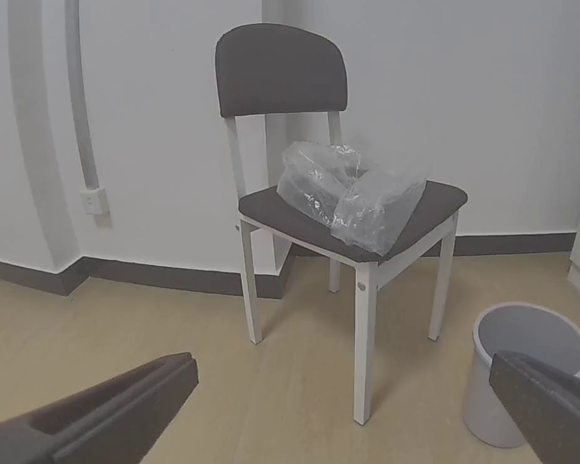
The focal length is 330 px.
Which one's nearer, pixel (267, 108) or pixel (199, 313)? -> pixel (267, 108)
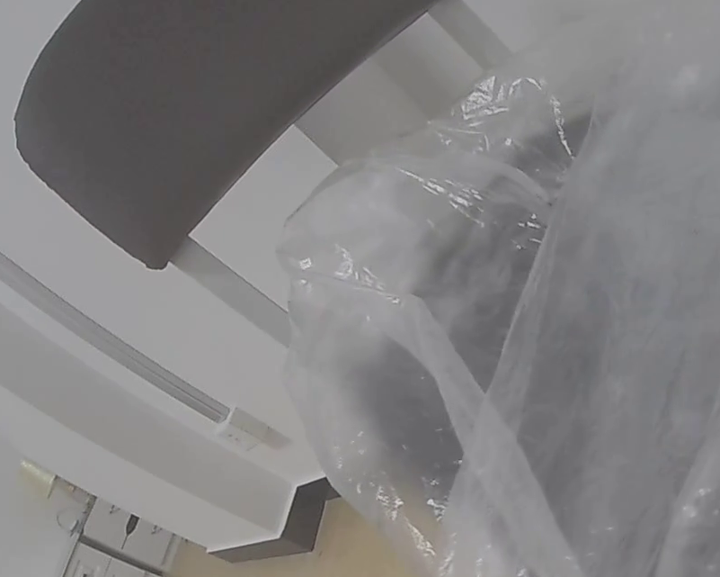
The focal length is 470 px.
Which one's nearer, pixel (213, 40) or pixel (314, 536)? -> pixel (213, 40)
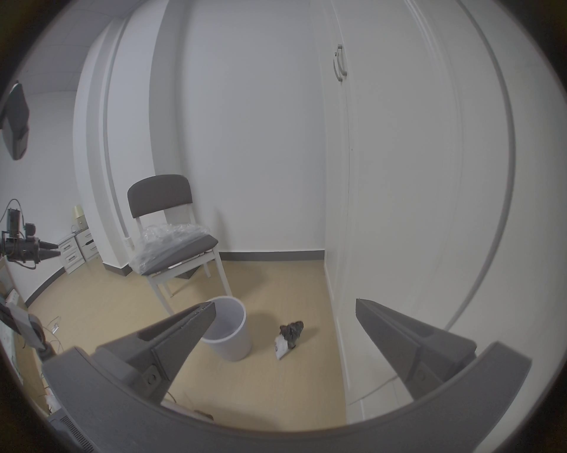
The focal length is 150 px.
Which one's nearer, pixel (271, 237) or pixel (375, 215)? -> pixel (375, 215)
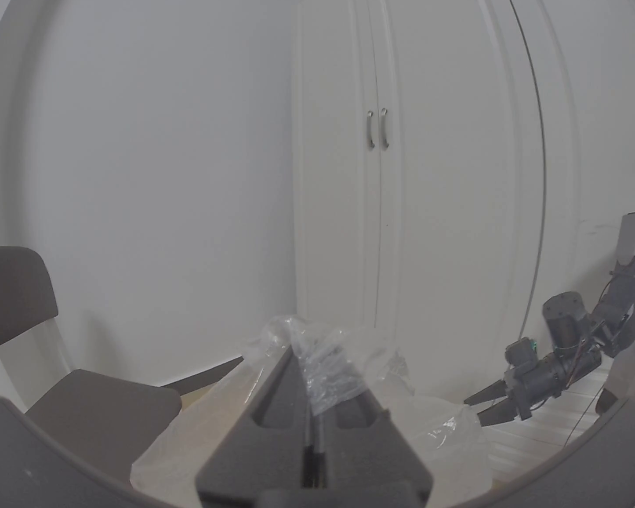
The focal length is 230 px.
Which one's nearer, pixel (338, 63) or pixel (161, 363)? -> pixel (338, 63)
